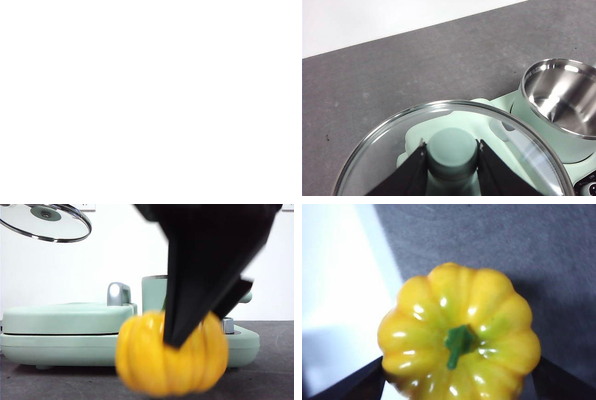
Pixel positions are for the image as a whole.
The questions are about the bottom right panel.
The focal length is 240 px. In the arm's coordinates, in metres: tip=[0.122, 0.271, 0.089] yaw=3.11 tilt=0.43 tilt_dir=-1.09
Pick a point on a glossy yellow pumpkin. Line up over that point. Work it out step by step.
Glossy yellow pumpkin: pixel (458, 344)
Spot straight below the gripper: (460, 362)
Error right in the picture ≈ 0.007 m
Error up in the picture ≈ 0.014 m
Picture right, in the arm's axes = (cos(yaw), sin(yaw)) = (cos(3.11), sin(3.11)) = (-1.000, 0.032)
Picture up, in the arm's axes = (-sin(yaw), cos(yaw)) = (-0.032, -1.000)
Move = error right · picture right + error up · picture up = 0.007 · (-1.000, 0.032) + 0.014 · (-0.032, -1.000) = (-0.007, -0.014) m
Target = tip + move = (0.122, 0.271) + (-0.007, -0.014) = (0.115, 0.257) m
Length of the move = √((-0.007)² + (-0.014)²) = 0.016 m
Lined up before moving (within 0.02 m)? 0.016 < 0.02, so yes
